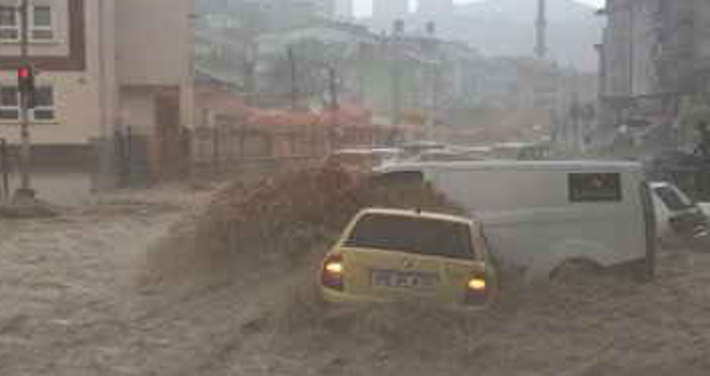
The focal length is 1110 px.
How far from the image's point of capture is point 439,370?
8.69 meters

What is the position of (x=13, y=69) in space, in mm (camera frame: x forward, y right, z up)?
(42201, -12783, 4438)

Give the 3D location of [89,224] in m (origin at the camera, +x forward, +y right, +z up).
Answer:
(22.87, -5.41, -0.74)

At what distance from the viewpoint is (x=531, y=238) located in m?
11.7

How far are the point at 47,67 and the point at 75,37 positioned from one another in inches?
62.4

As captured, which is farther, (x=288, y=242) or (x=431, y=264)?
(x=288, y=242)

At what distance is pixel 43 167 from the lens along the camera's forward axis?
41.9m

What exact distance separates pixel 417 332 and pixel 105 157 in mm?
28677

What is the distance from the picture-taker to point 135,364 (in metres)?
9.49

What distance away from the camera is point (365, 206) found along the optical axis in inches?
495

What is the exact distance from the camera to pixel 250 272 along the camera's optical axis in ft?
43.2

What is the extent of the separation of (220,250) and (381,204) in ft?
8.43

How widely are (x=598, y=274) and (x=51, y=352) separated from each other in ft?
18.6

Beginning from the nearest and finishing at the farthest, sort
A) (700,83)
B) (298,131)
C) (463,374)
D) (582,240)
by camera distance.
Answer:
(463,374) → (582,240) → (298,131) → (700,83)

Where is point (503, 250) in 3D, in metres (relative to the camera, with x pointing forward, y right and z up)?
(11.69, 1.58, -0.66)

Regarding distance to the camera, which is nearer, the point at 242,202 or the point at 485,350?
the point at 485,350

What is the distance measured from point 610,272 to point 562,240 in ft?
2.21

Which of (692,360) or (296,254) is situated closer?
(692,360)

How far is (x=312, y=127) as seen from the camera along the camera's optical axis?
4844 cm

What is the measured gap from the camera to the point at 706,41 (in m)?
58.6

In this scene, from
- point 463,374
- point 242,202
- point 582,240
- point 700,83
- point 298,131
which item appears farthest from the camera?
point 700,83

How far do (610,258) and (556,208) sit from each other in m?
0.80

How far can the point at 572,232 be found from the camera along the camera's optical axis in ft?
38.6
